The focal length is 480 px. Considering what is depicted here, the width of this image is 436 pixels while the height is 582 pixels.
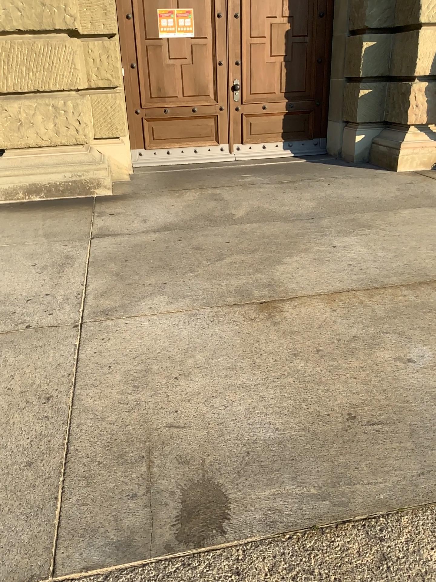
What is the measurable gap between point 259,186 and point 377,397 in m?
3.38

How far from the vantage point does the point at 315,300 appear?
2.60 meters

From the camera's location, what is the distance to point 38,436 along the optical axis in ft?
5.49

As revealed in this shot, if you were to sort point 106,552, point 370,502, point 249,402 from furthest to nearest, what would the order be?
point 249,402 > point 370,502 > point 106,552

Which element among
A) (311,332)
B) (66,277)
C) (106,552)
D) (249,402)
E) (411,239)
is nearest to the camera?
(106,552)

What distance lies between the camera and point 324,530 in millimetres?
1312

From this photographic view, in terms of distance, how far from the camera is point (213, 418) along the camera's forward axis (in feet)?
5.72

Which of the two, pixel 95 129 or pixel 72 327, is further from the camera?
pixel 95 129

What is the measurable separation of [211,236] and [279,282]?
933 mm

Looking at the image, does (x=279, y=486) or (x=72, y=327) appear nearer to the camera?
(x=279, y=486)

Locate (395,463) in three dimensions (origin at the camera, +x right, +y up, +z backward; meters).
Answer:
(0.56, -0.56, -1.51)

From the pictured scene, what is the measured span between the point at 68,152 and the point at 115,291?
2.53 meters

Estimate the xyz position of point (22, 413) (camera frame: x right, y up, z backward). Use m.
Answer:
(-0.72, -0.48, -1.79)

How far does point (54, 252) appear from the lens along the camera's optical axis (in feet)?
11.1

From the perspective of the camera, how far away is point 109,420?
1.75m

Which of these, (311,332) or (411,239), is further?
(411,239)

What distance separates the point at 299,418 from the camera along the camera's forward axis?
173cm

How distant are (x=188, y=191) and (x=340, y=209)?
1539 millimetres

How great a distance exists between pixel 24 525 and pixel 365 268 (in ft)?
7.55

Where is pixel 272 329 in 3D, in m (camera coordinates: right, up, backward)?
(0.27, -0.22, -2.32)

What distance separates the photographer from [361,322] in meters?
2.35

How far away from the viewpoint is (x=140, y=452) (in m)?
1.60

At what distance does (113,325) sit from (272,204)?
2.32 m
